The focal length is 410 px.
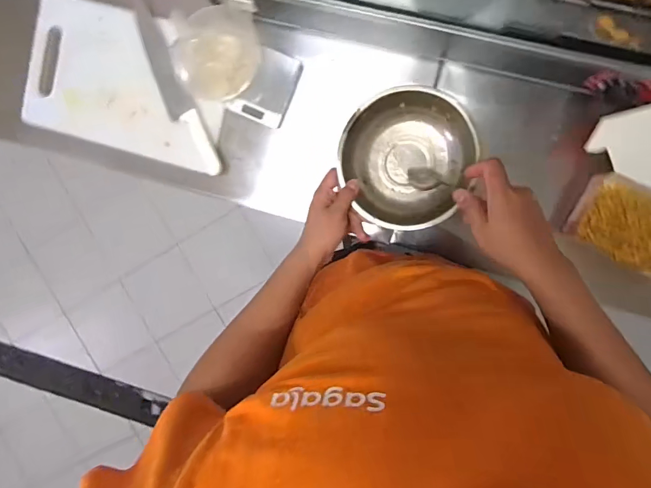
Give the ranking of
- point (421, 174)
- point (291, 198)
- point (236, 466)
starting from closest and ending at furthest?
point (236, 466) → point (421, 174) → point (291, 198)

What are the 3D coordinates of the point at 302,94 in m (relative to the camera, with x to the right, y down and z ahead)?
(-0.043, -0.279, 0.756)

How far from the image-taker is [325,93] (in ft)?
2.491

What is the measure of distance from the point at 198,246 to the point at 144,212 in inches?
11.14

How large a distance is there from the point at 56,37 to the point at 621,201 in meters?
1.070

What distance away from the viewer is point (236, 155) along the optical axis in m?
0.784

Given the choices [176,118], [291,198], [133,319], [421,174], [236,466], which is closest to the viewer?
[236,466]

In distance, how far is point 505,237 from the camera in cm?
46.7

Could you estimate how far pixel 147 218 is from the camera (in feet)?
5.561

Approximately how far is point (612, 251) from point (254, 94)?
671mm

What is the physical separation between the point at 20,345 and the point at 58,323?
20.0cm

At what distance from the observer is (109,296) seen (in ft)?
5.624

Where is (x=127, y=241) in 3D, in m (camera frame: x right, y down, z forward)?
(-0.828, -0.012, 1.705)

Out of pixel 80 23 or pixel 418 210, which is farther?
pixel 80 23

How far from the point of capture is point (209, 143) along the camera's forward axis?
2.446ft

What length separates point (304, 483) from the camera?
22.3 centimetres

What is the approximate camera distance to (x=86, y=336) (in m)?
1.700

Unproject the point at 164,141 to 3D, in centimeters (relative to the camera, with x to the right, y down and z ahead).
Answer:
(-30.5, -19.5, 77.1)

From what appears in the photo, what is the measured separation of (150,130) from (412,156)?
0.495 meters

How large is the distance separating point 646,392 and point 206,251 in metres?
1.465

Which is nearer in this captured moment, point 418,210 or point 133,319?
point 418,210

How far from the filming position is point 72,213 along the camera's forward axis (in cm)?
172.2

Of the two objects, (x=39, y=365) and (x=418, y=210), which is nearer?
(x=418, y=210)
